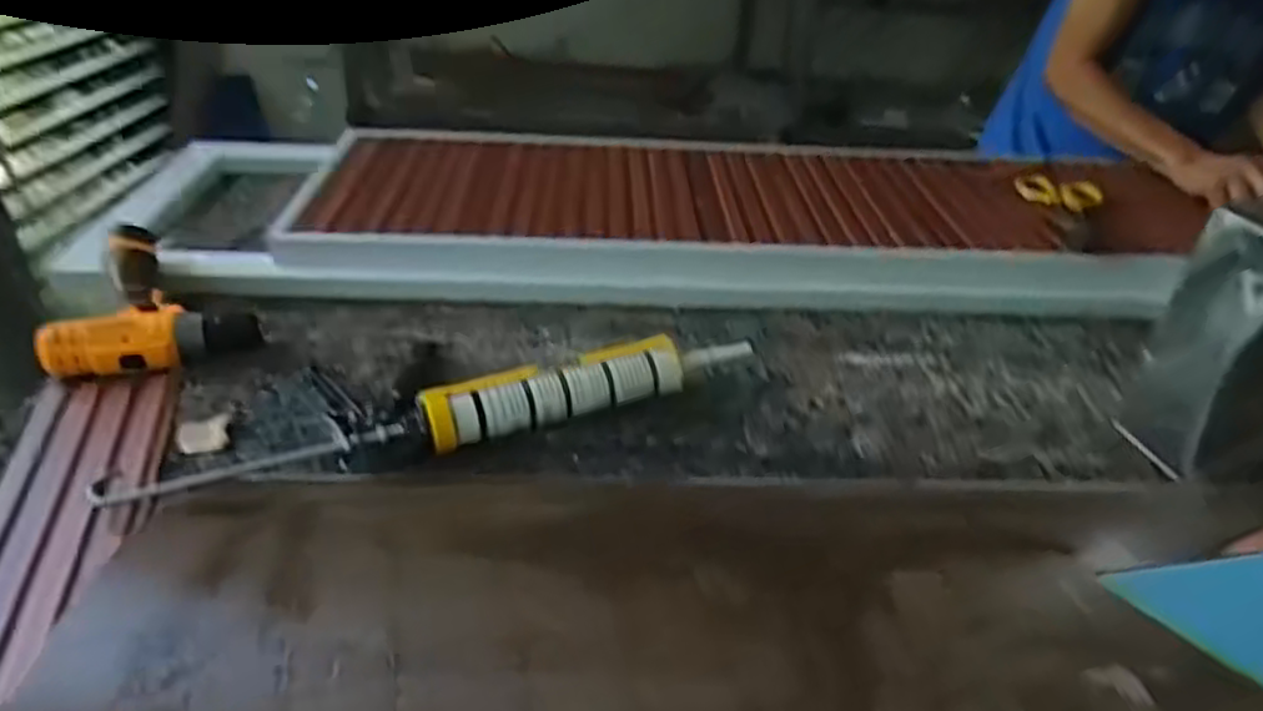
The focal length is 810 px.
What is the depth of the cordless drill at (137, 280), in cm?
84.5
